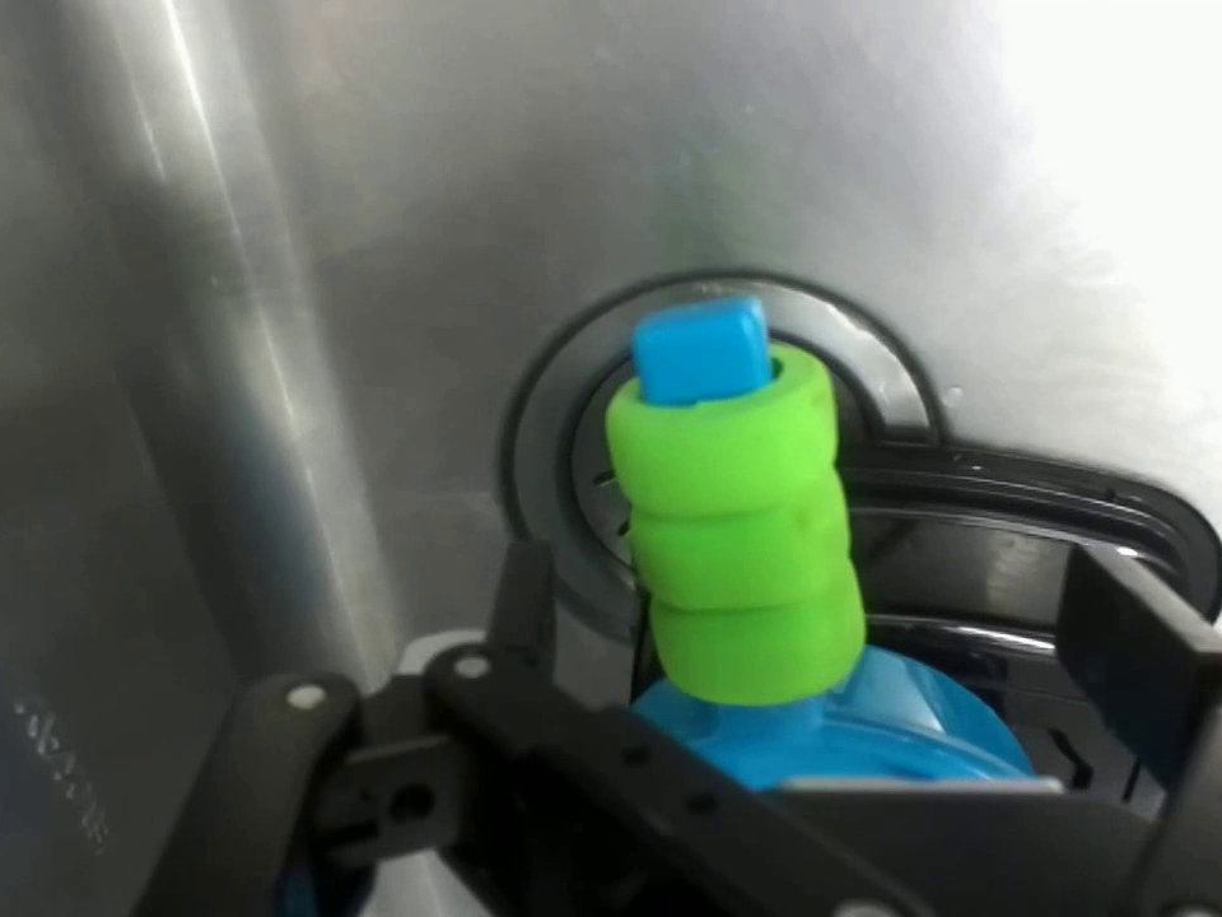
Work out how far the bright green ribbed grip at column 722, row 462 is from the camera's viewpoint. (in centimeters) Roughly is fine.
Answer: approx. 13 cm
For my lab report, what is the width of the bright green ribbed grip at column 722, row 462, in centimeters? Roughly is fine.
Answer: approx. 3 cm
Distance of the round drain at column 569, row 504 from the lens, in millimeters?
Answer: approx. 252 mm
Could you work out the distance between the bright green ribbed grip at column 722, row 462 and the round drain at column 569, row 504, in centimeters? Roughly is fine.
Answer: approx. 13 cm
